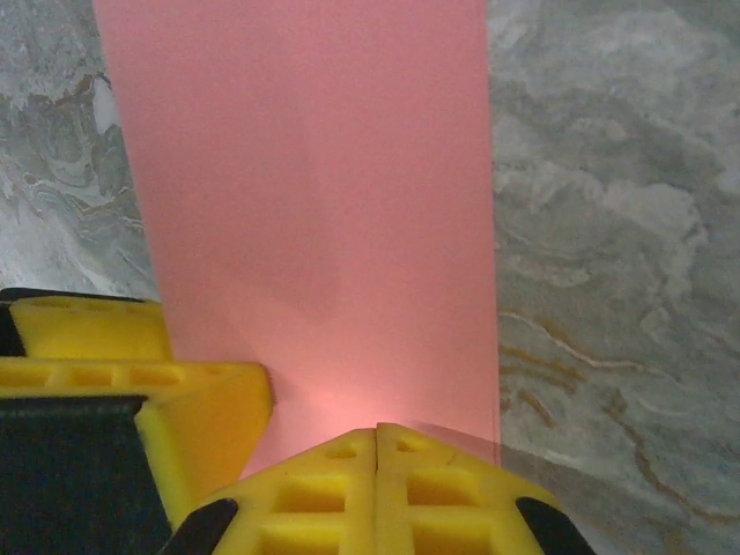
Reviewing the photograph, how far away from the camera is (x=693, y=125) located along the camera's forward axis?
6.1cm

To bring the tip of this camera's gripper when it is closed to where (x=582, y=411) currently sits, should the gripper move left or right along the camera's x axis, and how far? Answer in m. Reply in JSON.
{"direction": "right", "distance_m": 0.037}

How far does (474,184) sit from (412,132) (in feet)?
0.05

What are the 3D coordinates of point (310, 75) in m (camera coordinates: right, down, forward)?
(-0.013, -0.042, 0.093)

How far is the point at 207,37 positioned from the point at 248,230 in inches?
1.78

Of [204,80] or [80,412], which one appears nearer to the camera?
[80,412]

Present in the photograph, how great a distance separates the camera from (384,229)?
0.09m

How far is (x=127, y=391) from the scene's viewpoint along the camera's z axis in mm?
88

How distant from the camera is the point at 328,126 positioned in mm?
94

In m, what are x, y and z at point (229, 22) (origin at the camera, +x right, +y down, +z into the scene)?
(-0.032, -0.057, 0.099)

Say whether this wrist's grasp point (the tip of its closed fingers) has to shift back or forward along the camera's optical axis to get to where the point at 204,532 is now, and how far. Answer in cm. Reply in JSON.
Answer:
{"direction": "back", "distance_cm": 3.6}

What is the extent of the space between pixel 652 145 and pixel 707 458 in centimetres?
5.0

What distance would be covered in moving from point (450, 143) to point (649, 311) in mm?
43

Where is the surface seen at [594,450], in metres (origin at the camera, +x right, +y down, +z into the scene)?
(0.040, 0.031, 0.081)

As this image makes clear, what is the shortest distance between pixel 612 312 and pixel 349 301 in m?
0.05

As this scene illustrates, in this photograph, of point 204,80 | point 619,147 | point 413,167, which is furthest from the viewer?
point 204,80

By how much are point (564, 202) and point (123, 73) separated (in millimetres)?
121

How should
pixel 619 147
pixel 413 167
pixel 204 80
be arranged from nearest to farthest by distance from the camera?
pixel 619 147 < pixel 413 167 < pixel 204 80

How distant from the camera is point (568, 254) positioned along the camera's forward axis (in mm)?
75

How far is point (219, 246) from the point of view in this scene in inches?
4.59

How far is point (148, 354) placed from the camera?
0.455ft

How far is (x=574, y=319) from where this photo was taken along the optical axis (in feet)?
0.25

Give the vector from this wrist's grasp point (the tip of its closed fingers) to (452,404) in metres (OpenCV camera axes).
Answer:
(0.016, -0.009, 0.002)

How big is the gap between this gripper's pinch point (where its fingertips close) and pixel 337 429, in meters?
0.02

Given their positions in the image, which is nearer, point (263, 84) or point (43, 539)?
point (43, 539)

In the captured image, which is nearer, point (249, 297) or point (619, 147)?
point (619, 147)

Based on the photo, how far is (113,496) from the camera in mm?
81
